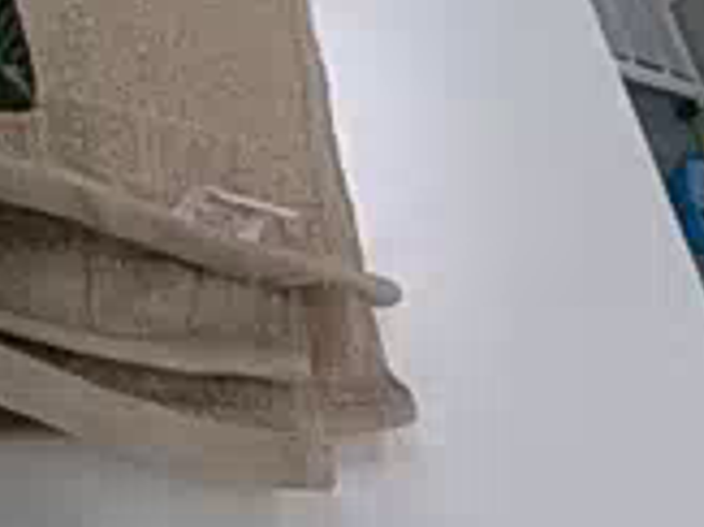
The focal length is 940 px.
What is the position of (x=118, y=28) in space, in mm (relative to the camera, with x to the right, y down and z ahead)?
(-70, -70, 293)

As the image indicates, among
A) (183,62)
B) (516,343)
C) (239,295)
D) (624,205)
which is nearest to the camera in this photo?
(239,295)

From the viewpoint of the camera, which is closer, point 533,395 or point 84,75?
point 84,75

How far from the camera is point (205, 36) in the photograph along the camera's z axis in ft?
1.015

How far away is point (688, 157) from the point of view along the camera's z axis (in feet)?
6.680

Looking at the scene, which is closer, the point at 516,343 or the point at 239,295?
the point at 239,295

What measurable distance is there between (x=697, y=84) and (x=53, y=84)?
7.176 feet

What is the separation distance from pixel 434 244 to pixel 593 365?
78mm

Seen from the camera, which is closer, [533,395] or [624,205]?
[533,395]

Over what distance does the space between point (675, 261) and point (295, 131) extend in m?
0.196

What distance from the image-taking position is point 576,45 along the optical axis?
1.489 ft

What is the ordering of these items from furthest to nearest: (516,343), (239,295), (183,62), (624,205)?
1. (624,205)
2. (516,343)
3. (183,62)
4. (239,295)

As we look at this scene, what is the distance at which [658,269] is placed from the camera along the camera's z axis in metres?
0.402

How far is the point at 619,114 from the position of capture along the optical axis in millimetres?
444

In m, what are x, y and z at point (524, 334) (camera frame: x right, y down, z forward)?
(0.063, 0.026, 0.338)

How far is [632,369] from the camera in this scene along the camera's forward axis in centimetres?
36.0

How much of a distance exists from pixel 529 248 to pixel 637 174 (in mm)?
97

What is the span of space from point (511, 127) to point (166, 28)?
156 millimetres

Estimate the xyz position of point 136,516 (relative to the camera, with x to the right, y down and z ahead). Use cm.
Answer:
(-5.3, 6.3, 23.2)

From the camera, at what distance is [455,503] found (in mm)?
284

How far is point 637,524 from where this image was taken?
1.052 feet

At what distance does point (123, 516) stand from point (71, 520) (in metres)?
0.013

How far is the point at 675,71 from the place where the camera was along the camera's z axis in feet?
7.161
